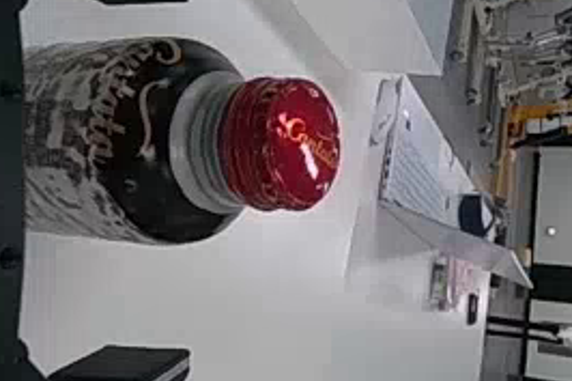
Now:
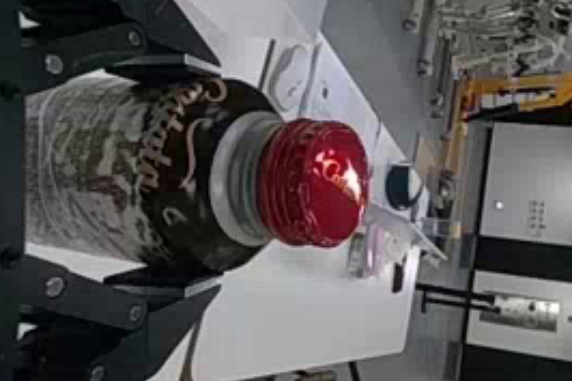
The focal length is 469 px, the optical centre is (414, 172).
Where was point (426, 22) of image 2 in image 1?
[472, 52]
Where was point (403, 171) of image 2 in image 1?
[474, 199]
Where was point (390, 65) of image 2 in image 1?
[440, 96]
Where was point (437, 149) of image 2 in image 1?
[488, 177]
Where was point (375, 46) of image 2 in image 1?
[425, 78]
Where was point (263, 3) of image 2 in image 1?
[398, 38]
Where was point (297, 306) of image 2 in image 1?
[388, 341]
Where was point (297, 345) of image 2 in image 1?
out of view
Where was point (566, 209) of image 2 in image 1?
out of view
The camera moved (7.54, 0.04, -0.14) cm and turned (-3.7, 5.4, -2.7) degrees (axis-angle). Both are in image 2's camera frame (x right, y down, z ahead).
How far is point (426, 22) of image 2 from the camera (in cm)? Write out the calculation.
Same point in image 1: (472, 52)
Lens distortion: small
Corrected for the turn = (472, 52) rotated by (3.7, -5.4, 2.7) degrees = (435, 22)
Shift in x = 435 − 426 = 9 px, too small to triangulate
Depth ≈ 425.4 cm
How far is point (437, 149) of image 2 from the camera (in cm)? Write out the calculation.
Same point in image 1: (488, 177)
Lens distortion: small
Corrected for the turn = (488, 177) rotated by (3.7, -5.4, 2.7) degrees = (444, 149)
Shift in x = 444 − 437 = 7 px, too small to triangulate
Depth ≈ 528.1 cm
